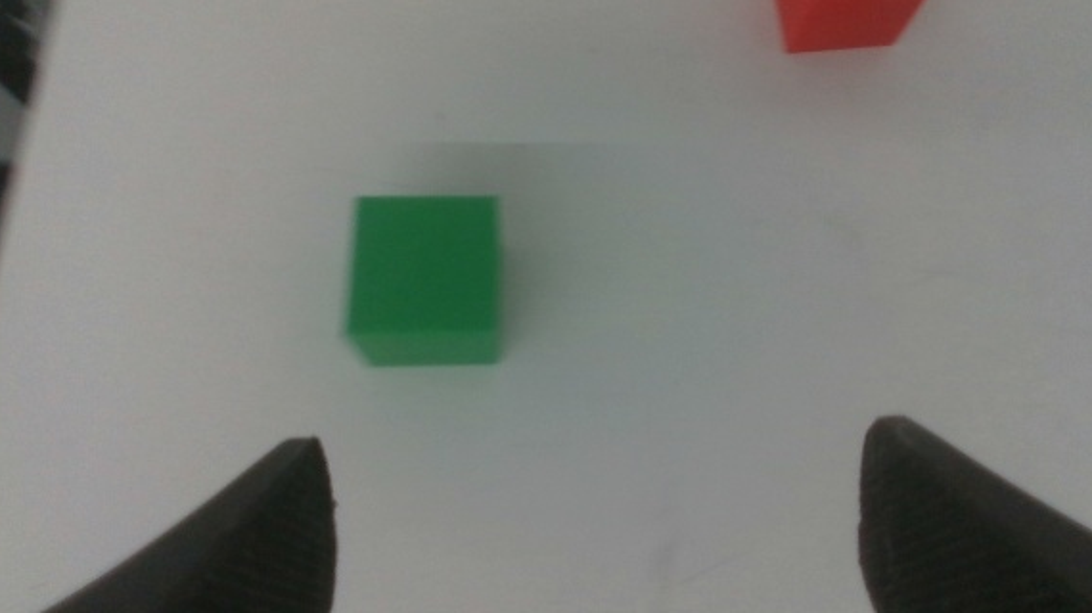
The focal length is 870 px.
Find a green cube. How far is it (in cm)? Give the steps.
Pixel: (426, 267)
Endpoints: (351, 281), (499, 281)
Apparent size = 499 - 351 = 148 px
Actual size ≈ 4.9 cm
Depth = focal length × actual size / apparent size = 870 × 4.9 / 148 = 28.8 cm
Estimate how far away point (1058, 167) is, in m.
0.376
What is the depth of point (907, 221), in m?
0.366
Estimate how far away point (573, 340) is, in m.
0.343
